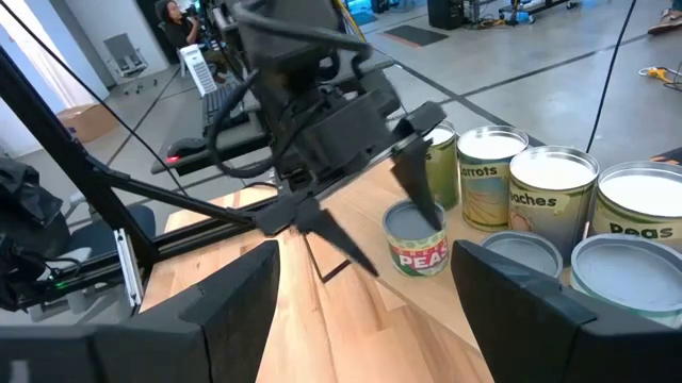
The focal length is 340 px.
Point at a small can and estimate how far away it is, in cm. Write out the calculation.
Position in the image: (555, 170)
Opposite edges: (538, 234), (559, 146)
Size in the image = sqrt((559 - 538)^2 + (234 - 146)^2) = 90 px
True size ≈ 8.8 cm
Depth = focal length * true size / size in the image = 340 * 8.8 / 90 = 33.2 cm
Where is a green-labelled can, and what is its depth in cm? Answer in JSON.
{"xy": [441, 154], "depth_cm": 39.3}
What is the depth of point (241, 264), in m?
0.09
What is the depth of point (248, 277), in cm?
7.7
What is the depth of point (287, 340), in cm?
51.0
